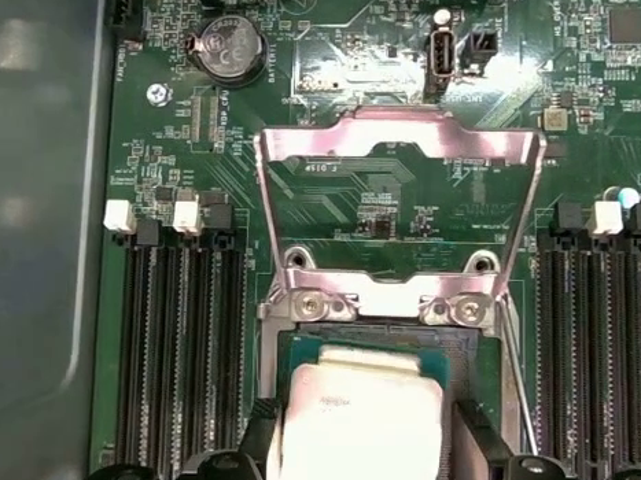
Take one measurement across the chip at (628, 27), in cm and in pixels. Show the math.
Actual size: about 1.1 cm
Edge pixels: (628, 7), (628, 43)
Size in the image = 43 - 7 = 36 px
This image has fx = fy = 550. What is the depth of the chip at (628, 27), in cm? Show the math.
Depth = focal length * actual size / size in the image = 550 * 1.1 / 36 = 16.8 cm
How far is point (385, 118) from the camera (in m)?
0.112
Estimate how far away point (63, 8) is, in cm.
15.5
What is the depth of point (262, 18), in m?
0.176
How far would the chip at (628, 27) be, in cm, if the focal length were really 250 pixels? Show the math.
Depth = focal length * actual size / size in the image = 250 * 1.1 / 36 = 7.6 cm
